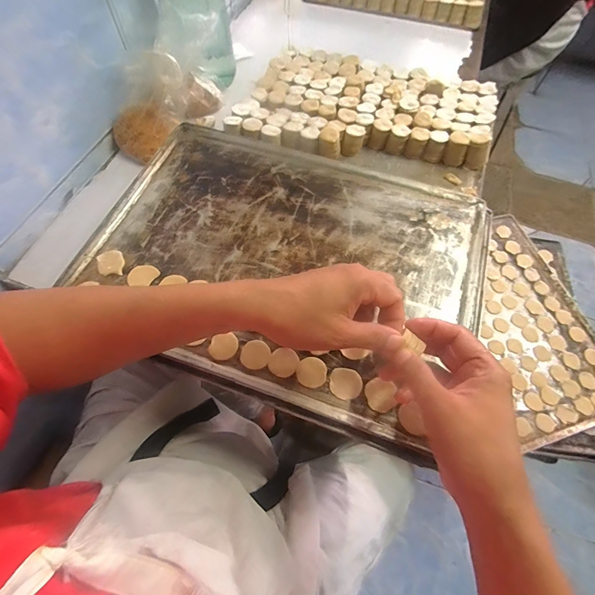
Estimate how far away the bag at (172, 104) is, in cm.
54.8
